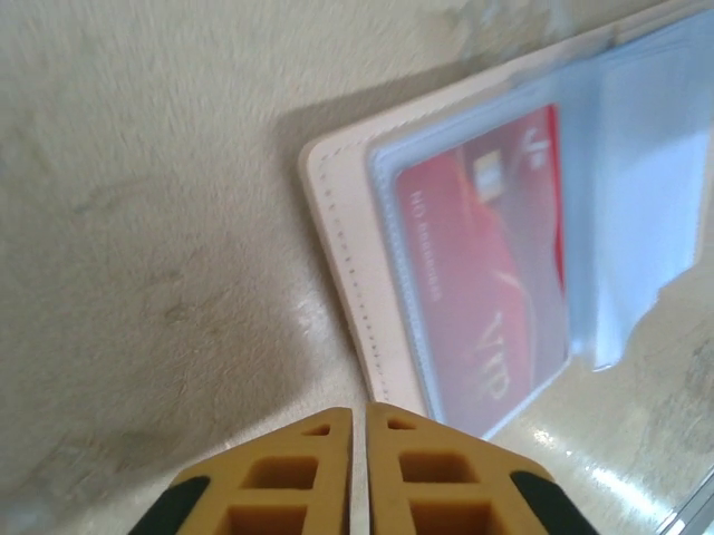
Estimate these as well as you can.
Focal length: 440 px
camera-to-credit card near x=491, y=269 distance (cm) = 11
the spot at pixel x=324, y=103 camera depth (cm) = 9
d(the credit card near x=491, y=269, the spot at pixel x=109, y=408) (cm) = 9
estimated depth of the spot at pixel x=211, y=52 (cm) = 7
depth reading for the spot at pixel x=54, y=83 (cm) = 6
the spot at pixel x=633, y=378 depth beyond the spot at pixel x=133, y=162 (cm) = 13
the spot at pixel x=54, y=83 to the spot at pixel x=633, y=378 straight line (cm) = 23
lens-to-spot at pixel x=109, y=408 distance (cm) = 8
